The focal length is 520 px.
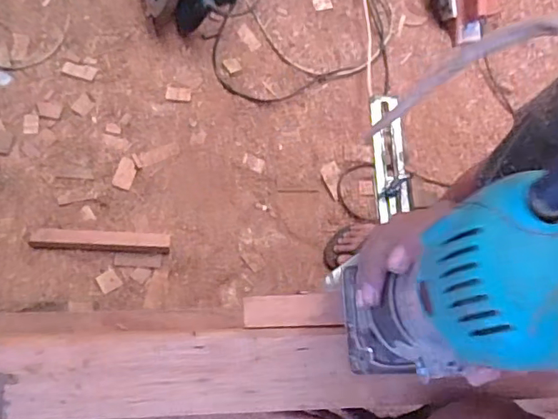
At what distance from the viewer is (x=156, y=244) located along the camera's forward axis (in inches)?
49.07

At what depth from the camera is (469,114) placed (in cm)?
139.8

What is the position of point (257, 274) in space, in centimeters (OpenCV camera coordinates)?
(-5.3, 16.0, 126.2)

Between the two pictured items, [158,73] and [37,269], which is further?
[158,73]

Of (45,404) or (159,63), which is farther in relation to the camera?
(159,63)

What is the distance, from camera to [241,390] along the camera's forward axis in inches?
14.50

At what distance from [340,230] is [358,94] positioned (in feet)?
1.27

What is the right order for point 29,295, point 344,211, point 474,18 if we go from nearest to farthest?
point 29,295 → point 344,211 → point 474,18

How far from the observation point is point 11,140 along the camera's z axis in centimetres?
130.5

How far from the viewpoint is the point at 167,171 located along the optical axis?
130.1cm

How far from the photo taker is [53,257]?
119.8 cm

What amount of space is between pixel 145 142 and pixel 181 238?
0.880 feet

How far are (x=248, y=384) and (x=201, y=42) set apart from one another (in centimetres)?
124.5

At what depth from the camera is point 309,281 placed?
1.26 metres

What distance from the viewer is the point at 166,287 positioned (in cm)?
122.3

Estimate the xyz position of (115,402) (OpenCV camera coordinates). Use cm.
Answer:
(-11.5, 13.5, 35.7)

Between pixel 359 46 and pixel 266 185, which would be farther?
pixel 359 46

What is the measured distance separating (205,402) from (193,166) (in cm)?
99.0

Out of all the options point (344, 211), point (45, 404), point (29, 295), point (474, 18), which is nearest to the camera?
point (45, 404)

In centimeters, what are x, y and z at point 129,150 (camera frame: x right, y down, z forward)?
(-37.9, -14.9, 131.1)

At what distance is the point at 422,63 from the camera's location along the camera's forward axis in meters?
1.44

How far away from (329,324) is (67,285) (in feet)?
3.13

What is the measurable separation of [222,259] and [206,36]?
2.086ft
